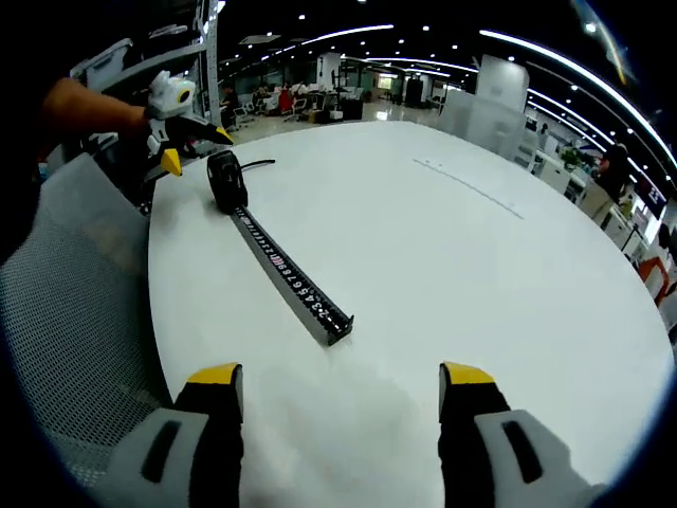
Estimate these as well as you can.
Which is nearer to us in this shot, pixel (215, 178) or pixel (225, 369)?
pixel (225, 369)
Which is nearer to us in this shot, pixel (415, 218) or pixel (242, 95)?
pixel (415, 218)
Which is nearer to us in this shot, pixel (242, 139) or pixel (498, 326)?
pixel (498, 326)
Any idea how far pixel (215, 178) is from pixel (498, 326)? [m] Roughly is fine. Digits only.
0.41
How far away does pixel (227, 105) sit from the point where this was shot? [m] Roughly is fine. Digits only.
3.53
Pixel (242, 95) is how far from pixel (227, 105)? [m] Roughly is fine. Digits only.
0.66
